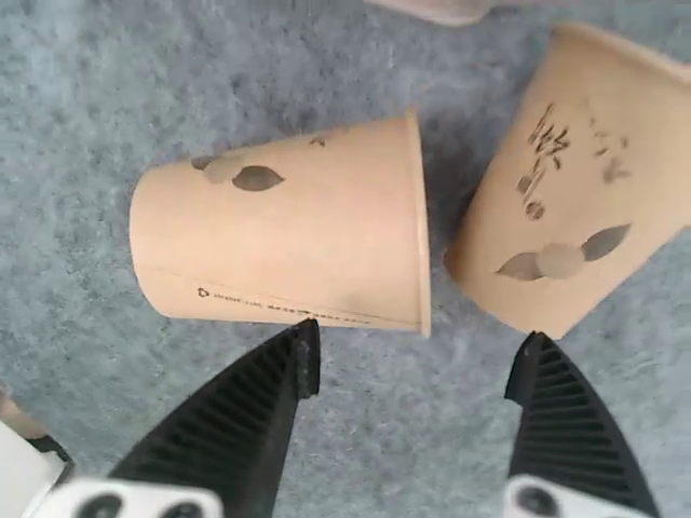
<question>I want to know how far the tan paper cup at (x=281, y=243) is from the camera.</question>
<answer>About 14 cm.</answer>
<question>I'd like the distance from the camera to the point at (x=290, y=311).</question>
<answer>About 15 cm.</answer>
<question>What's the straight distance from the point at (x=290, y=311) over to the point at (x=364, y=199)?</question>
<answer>About 4 cm.</answer>
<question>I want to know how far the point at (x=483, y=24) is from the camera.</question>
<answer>About 17 cm.</answer>
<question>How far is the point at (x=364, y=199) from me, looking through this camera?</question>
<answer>About 13 cm.</answer>
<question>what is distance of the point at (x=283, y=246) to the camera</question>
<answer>About 14 cm.</answer>
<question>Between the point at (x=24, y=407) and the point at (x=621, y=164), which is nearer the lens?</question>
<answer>The point at (x=621, y=164).</answer>
